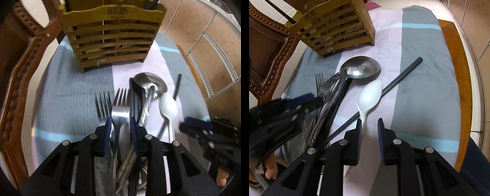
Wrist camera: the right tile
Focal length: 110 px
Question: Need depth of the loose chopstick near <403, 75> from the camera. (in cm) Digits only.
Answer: 14.6

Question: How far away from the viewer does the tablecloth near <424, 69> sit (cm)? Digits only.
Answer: 13.7

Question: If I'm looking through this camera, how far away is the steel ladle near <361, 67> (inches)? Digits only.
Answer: 6.2

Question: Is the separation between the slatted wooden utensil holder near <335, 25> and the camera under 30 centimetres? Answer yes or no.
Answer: Yes.

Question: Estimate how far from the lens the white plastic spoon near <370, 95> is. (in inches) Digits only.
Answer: 5.7

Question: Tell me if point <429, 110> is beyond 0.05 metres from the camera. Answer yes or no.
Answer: Yes.

